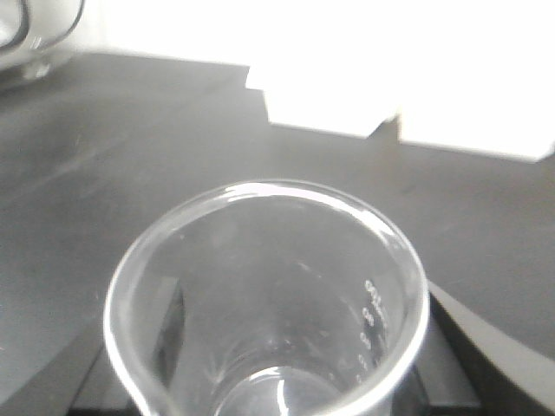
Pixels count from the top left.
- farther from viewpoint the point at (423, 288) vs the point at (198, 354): the point at (198, 354)
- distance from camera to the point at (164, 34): 33 inches
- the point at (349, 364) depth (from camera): 4 inches
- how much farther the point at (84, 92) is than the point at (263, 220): 21 inches
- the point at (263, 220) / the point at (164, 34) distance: 32 inches
